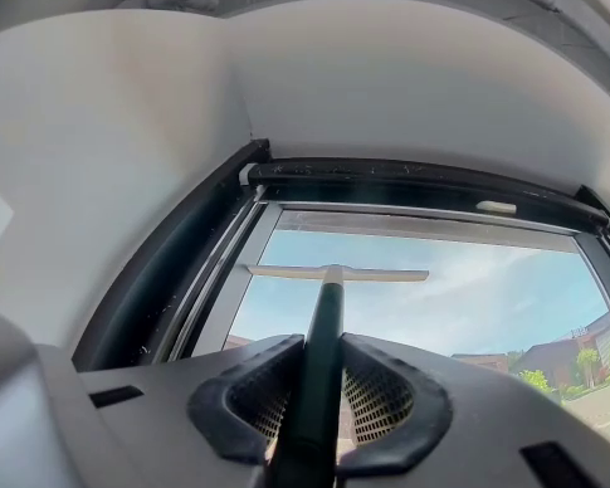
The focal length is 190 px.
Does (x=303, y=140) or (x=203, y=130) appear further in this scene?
(x=303, y=140)

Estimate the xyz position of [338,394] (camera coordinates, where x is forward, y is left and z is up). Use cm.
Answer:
(7.8, -1.5, -7.4)

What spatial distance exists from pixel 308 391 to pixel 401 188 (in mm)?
265

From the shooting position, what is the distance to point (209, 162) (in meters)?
0.28

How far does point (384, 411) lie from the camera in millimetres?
62

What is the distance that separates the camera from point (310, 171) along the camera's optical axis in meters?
0.27

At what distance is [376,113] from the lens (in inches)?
11.64

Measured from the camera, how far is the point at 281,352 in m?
0.08

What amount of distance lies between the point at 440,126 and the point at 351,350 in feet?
1.34

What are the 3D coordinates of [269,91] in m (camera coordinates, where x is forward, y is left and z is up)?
(0.307, 0.074, 0.294)

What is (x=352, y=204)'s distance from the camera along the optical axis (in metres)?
0.26

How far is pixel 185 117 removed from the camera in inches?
8.65

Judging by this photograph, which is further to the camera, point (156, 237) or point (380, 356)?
point (156, 237)

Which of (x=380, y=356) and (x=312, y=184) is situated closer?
(x=380, y=356)

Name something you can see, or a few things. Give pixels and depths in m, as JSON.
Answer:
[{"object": "squeegee", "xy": [325, 326], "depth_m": 0.108}]

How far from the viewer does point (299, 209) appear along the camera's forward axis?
38.1 centimetres

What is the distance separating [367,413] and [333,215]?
328 mm

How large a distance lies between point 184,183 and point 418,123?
1.350 ft
